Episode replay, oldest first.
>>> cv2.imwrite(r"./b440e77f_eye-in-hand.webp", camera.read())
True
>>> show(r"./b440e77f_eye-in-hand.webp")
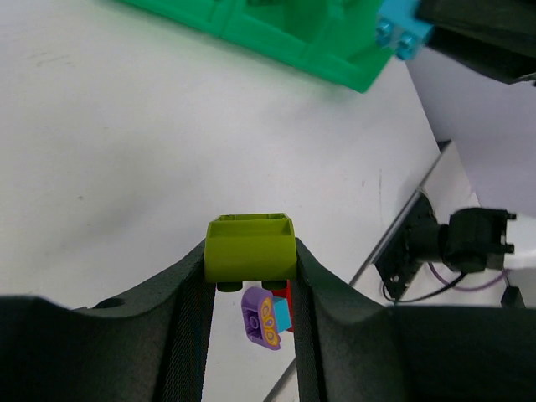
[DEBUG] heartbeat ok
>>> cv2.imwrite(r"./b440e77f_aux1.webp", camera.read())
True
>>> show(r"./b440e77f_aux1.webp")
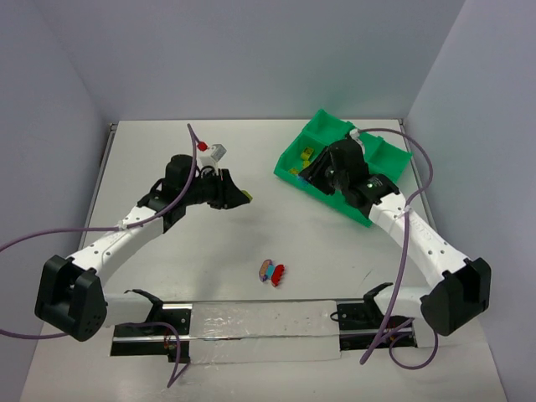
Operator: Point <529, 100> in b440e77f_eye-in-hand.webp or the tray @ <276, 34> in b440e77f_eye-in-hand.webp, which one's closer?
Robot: The tray @ <276, 34> in b440e77f_eye-in-hand.webp
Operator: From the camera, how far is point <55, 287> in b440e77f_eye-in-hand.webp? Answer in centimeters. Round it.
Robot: 25 centimeters
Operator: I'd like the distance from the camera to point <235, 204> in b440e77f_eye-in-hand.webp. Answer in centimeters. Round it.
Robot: 36 centimeters
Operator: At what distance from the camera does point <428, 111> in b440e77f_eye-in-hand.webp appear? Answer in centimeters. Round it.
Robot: 69 centimeters
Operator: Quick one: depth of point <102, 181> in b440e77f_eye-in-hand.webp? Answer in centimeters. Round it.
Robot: 28 centimeters
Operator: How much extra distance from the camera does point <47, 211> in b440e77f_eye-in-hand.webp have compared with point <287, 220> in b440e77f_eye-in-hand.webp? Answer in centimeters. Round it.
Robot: 13 centimeters
